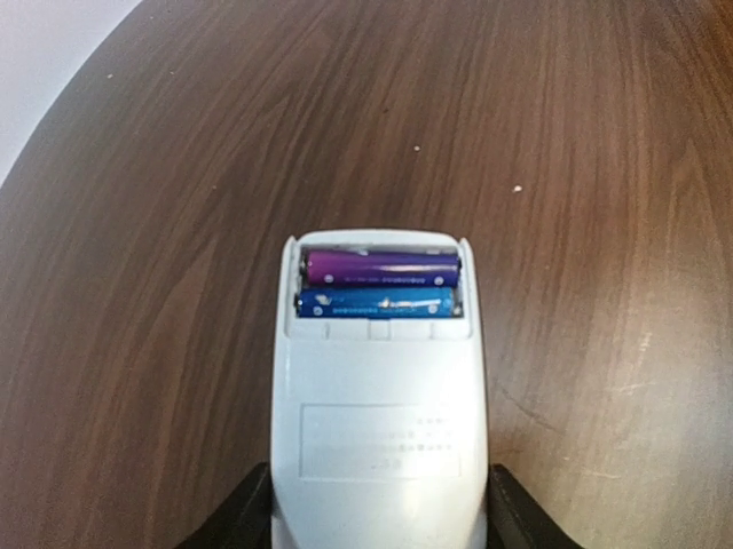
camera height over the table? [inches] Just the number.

4.5

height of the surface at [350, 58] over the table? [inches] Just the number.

0.0

